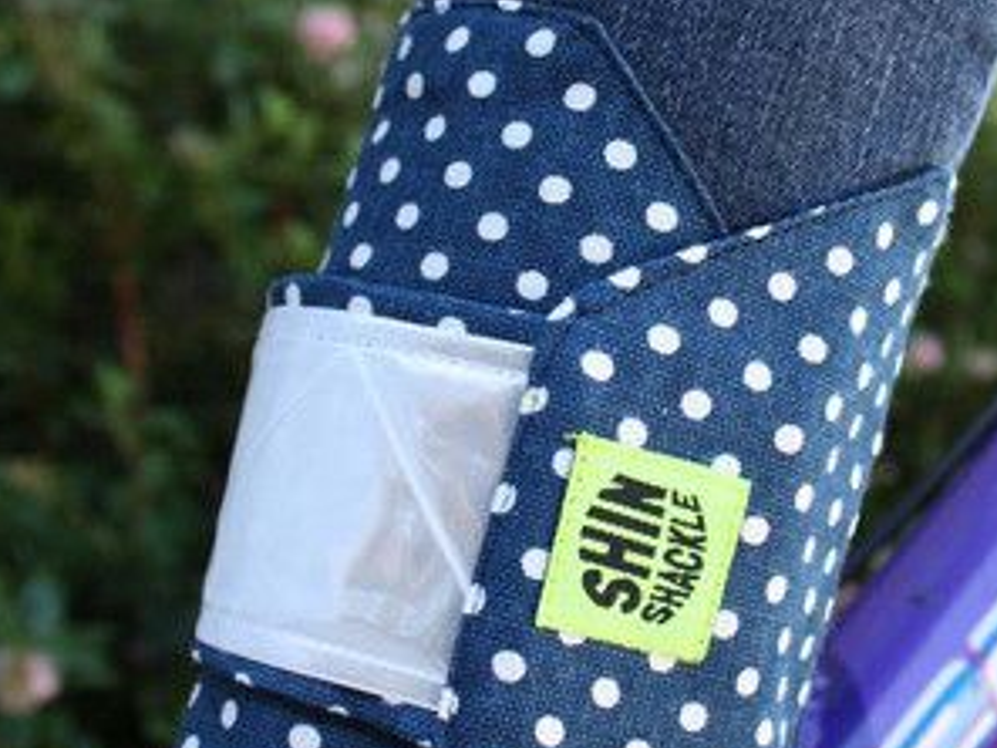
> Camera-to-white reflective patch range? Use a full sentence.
The white reflective patch has a depth from the camera of 77.8 cm.
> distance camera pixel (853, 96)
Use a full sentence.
The z-distance from the camera to pixel (853, 96) is 80.5 cm.
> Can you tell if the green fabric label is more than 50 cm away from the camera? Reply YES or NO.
YES.
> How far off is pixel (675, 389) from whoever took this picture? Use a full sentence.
Judging by eye, pixel (675, 389) is 77.8 cm from the camera.
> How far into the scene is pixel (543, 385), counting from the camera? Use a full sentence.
The distance from the camera to pixel (543, 385) is 76.7 cm.
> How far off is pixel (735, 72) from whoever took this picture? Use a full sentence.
Pixel (735, 72) is at a depth of 79.5 cm.
